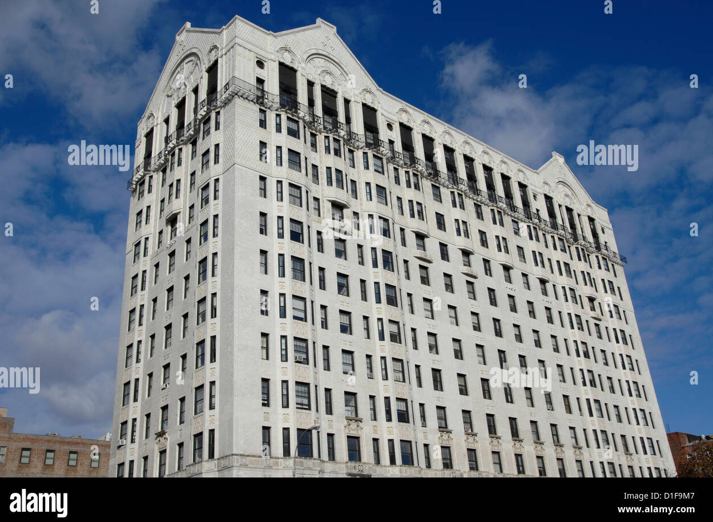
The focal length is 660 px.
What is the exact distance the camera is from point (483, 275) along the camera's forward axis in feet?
240

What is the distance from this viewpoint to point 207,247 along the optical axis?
54.3 metres

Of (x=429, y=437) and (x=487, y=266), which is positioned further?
(x=487, y=266)

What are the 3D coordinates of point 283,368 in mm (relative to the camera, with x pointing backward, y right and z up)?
(-49578, -5524, -8155)

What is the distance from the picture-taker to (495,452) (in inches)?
2470

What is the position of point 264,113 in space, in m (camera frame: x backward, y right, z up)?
(-60.46, -8.49, 13.67)

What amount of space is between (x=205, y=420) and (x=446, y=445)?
886 inches

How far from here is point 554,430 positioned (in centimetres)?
6969

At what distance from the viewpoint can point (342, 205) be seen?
2446 inches

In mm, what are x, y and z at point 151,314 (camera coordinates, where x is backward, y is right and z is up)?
(-60159, -18835, -4878)

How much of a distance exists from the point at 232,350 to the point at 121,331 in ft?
67.3

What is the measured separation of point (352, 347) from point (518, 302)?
89.6ft

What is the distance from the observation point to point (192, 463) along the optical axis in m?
47.3

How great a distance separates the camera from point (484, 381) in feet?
215

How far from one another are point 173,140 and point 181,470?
3334 cm

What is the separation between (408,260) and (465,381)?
42.8 ft

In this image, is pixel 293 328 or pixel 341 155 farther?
pixel 341 155

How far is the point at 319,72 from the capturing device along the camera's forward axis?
2711 inches

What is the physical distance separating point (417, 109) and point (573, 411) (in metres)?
38.9
